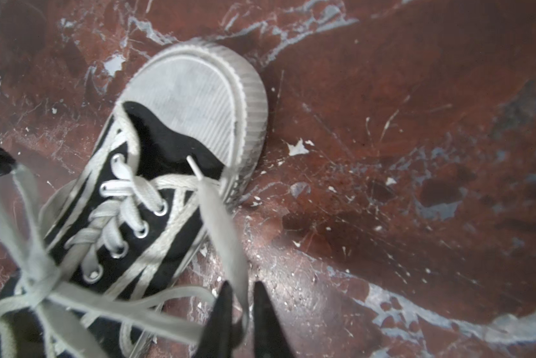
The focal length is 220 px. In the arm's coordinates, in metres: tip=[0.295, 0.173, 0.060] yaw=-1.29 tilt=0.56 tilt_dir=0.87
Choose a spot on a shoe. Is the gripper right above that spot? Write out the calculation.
Shoe: pixel (120, 230)
Spot straight below the gripper: (263, 248)
Error right in the image ≈ -0.064 m
Error up in the image ≈ 0.020 m
Image right, in the arm's axes = (cos(yaw), sin(yaw)) = (cos(-1.29), sin(-1.29)) = (0.277, -0.961)
Image up, in the arm's axes = (-sin(yaw), cos(yaw)) = (0.961, 0.277)
Move = error right × image right + error up × image up = -0.064 × (0.277, -0.961) + 0.020 × (0.961, 0.277) = (0.001, 0.067) m
Goal = tip + move = (0.295, 0.173) + (0.001, 0.067) = (0.296, 0.240) m
Distance to move = √(0.001² + 0.067²) = 0.067 m
Lined up (within 0.02 m)? 0.067 ≥ 0.02, so no
